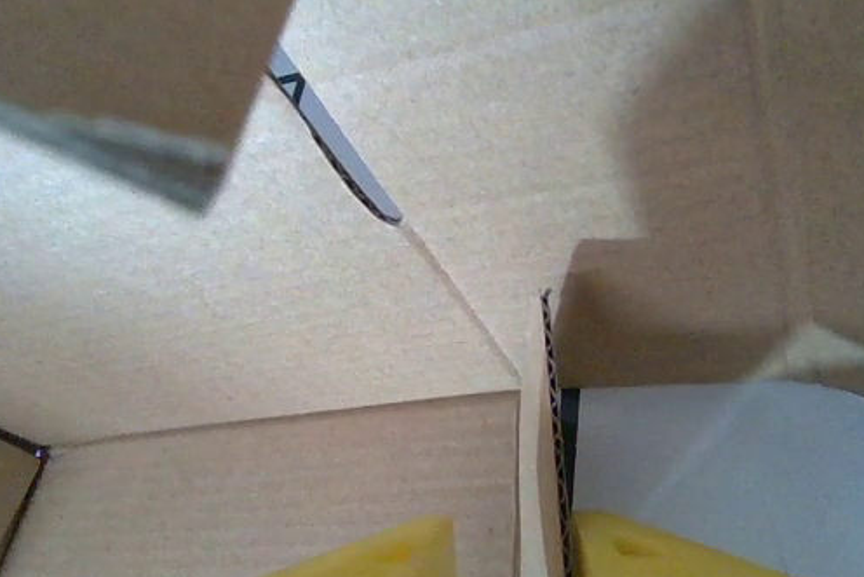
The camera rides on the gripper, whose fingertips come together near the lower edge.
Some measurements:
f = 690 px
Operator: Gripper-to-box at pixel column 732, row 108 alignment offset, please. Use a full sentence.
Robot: The horizontal and vertical correction to target the box at pixel column 732, row 108 is 2.4 cm to the right and 5.7 cm up.
